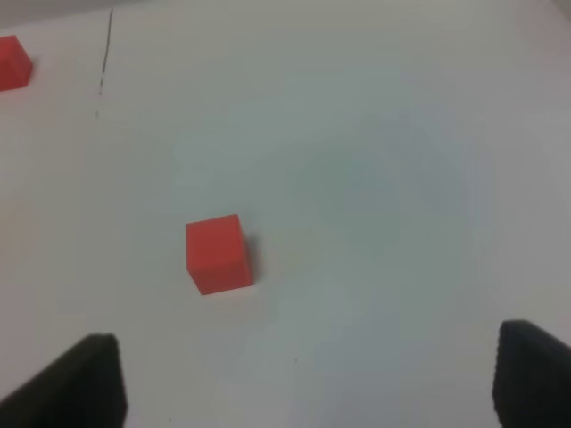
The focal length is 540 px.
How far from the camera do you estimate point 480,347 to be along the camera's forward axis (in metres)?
0.357

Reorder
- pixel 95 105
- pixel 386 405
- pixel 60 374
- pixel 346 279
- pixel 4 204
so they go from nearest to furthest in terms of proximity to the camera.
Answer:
1. pixel 60 374
2. pixel 386 405
3. pixel 346 279
4. pixel 4 204
5. pixel 95 105

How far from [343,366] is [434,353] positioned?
0.199ft

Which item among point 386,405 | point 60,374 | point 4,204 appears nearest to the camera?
point 60,374

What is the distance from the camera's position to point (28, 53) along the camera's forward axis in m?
0.611

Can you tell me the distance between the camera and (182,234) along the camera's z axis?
0.446 meters

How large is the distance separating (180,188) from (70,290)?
123mm

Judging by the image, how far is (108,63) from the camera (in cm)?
59.1

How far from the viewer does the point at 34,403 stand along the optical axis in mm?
88

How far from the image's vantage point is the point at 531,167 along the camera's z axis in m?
0.451

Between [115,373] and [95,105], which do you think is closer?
[115,373]

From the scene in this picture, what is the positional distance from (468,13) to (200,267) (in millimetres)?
432

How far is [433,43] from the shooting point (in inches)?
22.55

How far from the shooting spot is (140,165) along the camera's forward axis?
19.57 inches

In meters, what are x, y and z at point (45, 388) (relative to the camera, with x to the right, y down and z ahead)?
(-0.041, 0.029, 0.092)

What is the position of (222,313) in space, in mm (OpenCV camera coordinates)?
(-47, 72, 395)

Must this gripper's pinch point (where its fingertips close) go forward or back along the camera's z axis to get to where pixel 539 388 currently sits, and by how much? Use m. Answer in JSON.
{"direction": "back", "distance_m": 0.020}

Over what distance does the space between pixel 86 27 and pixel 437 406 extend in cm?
55.8

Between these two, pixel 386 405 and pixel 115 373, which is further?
pixel 386 405

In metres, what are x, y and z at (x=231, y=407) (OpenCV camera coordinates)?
(-0.036, 0.124, 0.351)

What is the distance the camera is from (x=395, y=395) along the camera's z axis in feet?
1.129

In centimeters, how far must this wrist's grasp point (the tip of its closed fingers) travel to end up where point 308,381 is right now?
24.9

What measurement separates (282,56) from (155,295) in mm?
304

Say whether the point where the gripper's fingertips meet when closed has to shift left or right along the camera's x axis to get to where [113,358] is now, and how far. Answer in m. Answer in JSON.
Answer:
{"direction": "left", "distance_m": 0.039}

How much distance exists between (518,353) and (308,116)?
43.1 cm

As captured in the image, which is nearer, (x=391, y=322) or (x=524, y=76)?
(x=391, y=322)

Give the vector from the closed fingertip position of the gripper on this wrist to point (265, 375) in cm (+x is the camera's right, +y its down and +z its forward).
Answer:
(-1.7, 7.7, 24.2)
